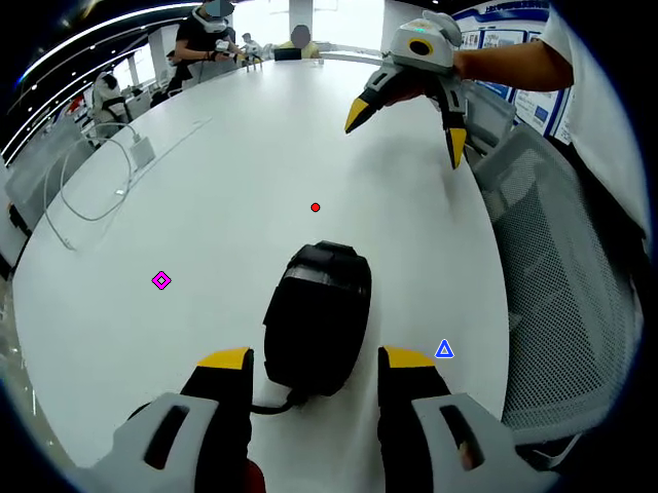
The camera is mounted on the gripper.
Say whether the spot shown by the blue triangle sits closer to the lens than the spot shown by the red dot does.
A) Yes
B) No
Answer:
A
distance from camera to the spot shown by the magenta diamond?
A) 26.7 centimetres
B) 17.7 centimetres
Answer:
B
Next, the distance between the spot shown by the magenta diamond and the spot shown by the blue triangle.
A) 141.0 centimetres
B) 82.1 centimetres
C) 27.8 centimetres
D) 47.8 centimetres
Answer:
C
